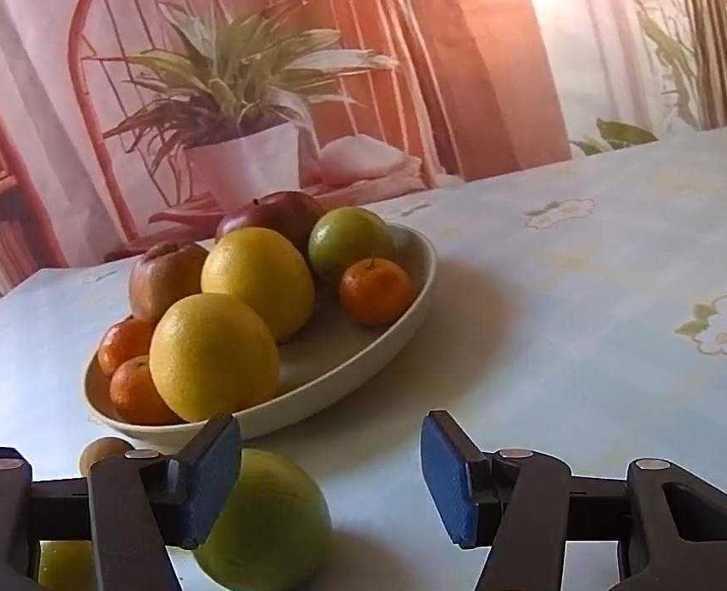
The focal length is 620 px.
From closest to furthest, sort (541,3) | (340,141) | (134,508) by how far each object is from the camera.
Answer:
(134,508)
(541,3)
(340,141)

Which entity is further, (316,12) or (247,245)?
(316,12)

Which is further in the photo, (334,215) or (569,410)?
(334,215)

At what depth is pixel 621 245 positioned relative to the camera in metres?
0.307

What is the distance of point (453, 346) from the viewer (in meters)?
0.280

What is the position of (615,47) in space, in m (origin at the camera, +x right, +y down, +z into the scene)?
(0.231, -0.223, 0.505)

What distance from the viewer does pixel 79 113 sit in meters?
0.668

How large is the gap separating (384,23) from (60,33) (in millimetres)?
379

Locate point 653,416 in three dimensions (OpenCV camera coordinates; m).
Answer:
(0.100, 0.042, 0.196)

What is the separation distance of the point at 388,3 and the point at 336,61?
0.076m

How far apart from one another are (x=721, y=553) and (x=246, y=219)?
319 mm

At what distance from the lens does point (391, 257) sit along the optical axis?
1.093ft

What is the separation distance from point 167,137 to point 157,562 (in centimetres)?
65.4

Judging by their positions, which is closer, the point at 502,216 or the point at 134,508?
the point at 134,508

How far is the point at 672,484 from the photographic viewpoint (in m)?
0.085

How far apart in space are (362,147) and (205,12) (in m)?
0.211

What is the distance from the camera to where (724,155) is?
1.205ft

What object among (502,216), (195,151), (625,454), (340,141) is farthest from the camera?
(195,151)

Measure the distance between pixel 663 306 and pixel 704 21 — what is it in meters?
0.378

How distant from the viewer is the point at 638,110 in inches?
20.89

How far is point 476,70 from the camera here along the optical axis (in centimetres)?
54.8

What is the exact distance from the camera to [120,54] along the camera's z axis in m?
0.614

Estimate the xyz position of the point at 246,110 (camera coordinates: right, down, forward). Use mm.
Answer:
(-118, -188, 613)
